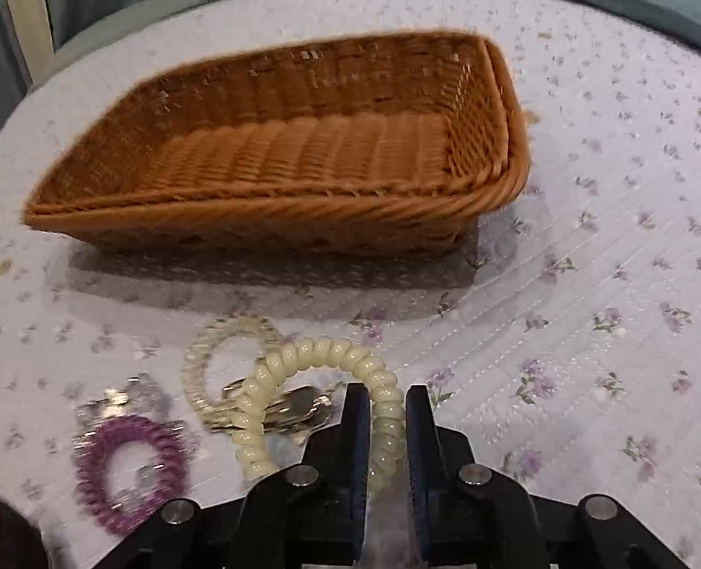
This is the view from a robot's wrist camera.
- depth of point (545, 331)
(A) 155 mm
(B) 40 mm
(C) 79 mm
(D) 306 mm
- A
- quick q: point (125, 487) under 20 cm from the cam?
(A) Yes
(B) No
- A
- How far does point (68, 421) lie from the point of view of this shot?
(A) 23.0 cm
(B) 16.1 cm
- B
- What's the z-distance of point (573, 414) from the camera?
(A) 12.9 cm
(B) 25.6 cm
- A
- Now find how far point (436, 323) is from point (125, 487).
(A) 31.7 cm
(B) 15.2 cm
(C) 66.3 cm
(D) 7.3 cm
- B
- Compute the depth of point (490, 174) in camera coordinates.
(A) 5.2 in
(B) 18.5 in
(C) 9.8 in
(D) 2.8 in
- A
